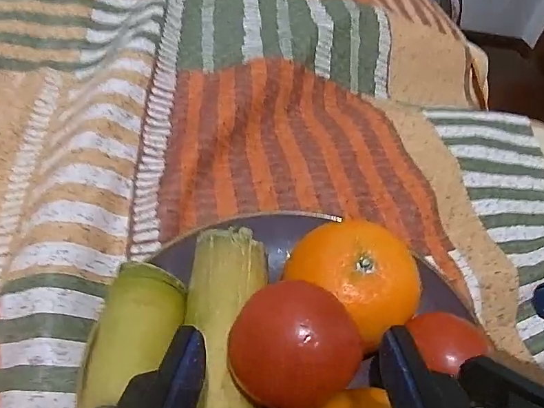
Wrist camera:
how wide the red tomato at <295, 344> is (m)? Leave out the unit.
0.046

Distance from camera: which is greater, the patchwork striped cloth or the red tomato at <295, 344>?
patchwork striped cloth

